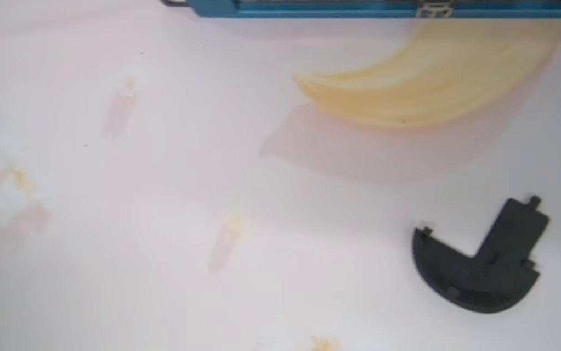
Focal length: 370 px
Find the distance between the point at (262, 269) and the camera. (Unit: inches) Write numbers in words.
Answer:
Eight inches
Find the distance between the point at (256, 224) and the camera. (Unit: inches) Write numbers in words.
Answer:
Eight inches
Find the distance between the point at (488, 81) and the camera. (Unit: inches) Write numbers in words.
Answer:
Eight inches
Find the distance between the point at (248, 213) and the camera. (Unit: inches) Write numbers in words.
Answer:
Eight inches
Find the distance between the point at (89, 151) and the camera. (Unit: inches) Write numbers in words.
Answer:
Nine inches
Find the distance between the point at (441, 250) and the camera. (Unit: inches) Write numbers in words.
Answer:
Seven inches
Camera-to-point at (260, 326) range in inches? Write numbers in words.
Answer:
Eight inches
